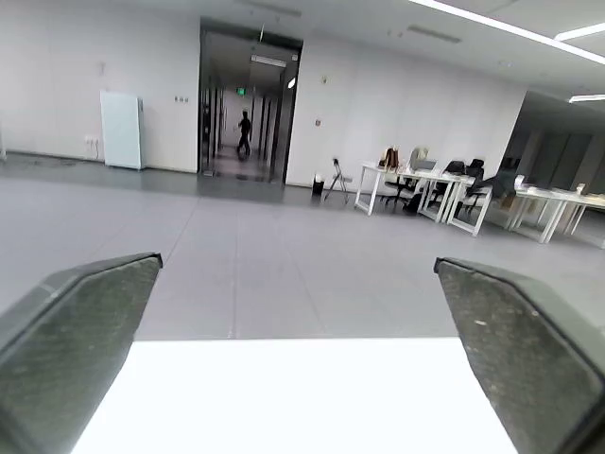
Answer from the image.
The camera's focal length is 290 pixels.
In this image, which is closer: the spot at (73, 410) or the spot at (233, 427)?
=> The spot at (73, 410).
So how far away from us is the spot at (507, 378) in this picture?
=> 67 millimeters.
Please give distance of the spot at (233, 427) from the spot at (507, 378).
=> 274 millimeters.
I need the actual distance from the spot at (73, 320) to the spot at (232, 388), not the on-screen one.
=> 287 millimeters.
Is the spot at (232, 388) or the spot at (523, 413) the nearer one?
=> The spot at (523, 413).
